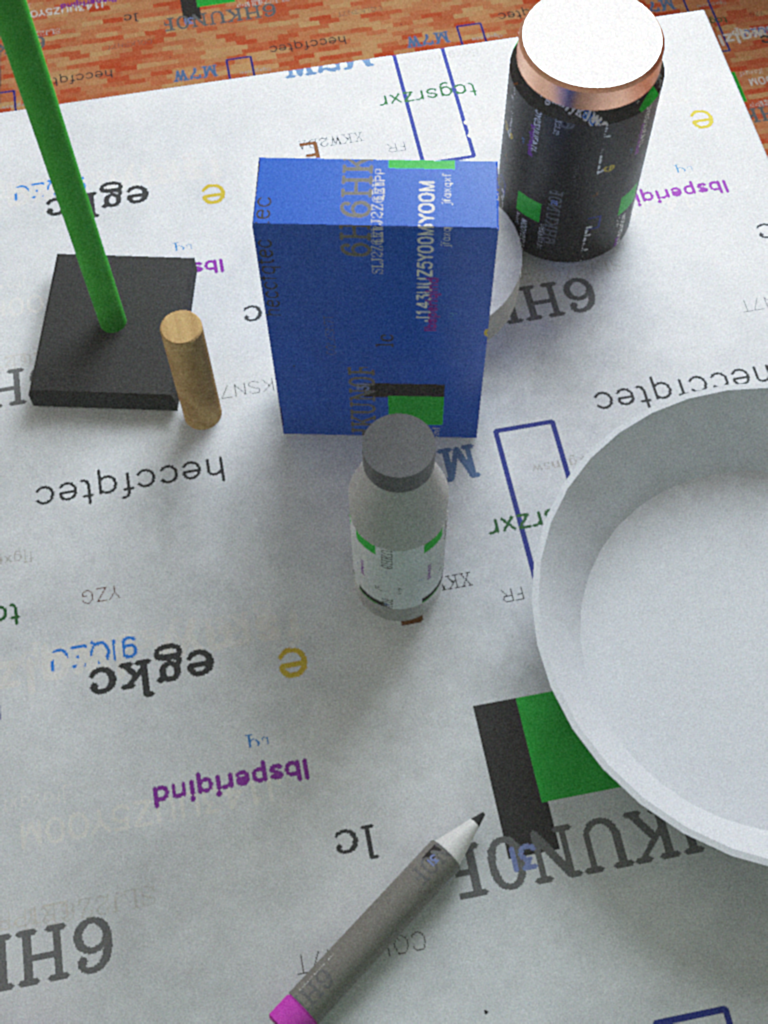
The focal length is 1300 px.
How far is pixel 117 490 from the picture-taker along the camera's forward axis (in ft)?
2.191

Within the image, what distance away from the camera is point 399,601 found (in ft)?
2.006

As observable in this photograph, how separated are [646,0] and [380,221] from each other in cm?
148.4

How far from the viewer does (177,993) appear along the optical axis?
1.820 ft

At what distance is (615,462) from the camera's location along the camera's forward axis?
2.081 ft

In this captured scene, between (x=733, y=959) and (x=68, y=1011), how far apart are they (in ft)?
0.937

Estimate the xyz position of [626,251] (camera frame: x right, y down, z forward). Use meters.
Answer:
(0.138, -0.148, 0.736)

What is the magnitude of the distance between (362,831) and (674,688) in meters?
0.161

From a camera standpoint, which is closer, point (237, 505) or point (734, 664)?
point (734, 664)

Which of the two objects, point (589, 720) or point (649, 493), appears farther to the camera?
point (649, 493)

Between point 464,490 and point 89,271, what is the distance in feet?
0.718

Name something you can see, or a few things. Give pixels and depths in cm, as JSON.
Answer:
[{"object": "jar", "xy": [578, 124], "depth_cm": 63.2}, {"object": "cylinder", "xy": [191, 369], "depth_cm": 63.3}]

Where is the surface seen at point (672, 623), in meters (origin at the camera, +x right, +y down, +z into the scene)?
(0.139, 0.054, 0.627)

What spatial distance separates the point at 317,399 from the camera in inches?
25.62

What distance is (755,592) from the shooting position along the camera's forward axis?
0.634m

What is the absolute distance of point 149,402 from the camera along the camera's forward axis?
681mm

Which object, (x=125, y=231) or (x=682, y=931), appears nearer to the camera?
(x=682, y=931)

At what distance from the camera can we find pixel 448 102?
0.790m
